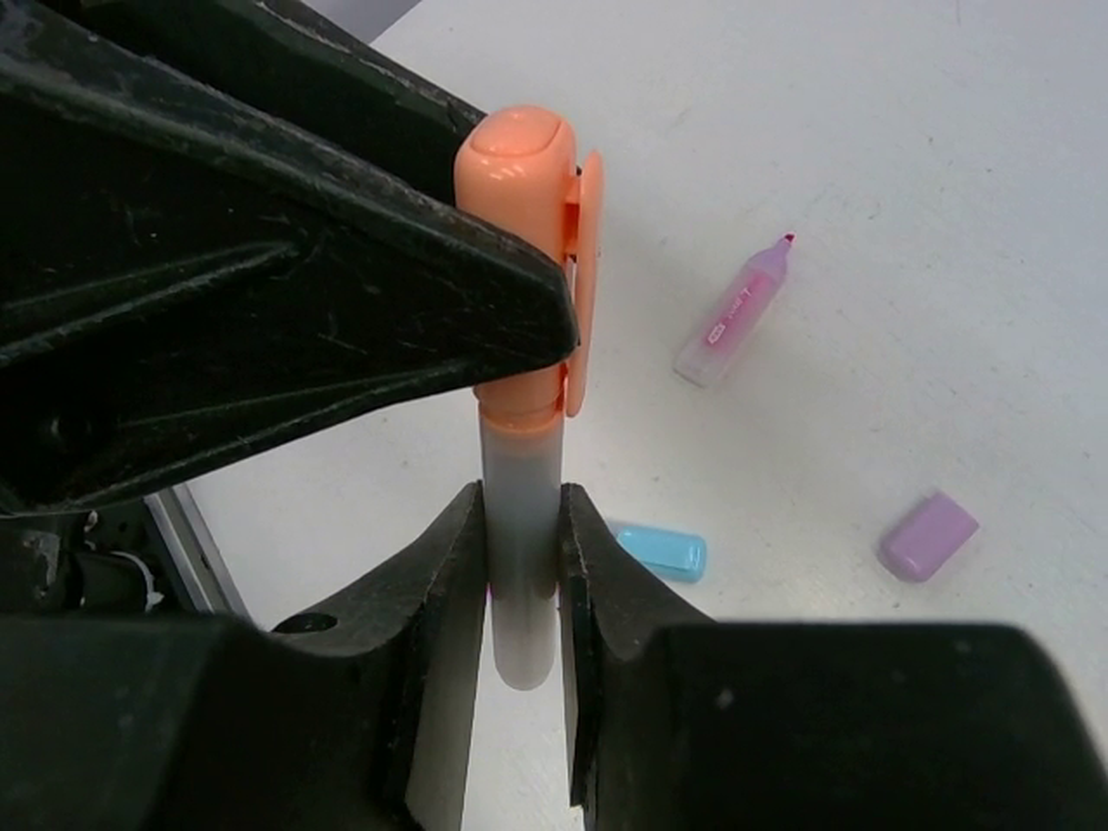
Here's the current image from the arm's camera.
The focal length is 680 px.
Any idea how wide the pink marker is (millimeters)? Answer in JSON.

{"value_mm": 25}

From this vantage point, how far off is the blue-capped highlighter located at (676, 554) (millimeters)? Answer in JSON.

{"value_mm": 344}

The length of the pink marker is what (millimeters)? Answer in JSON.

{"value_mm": 104}

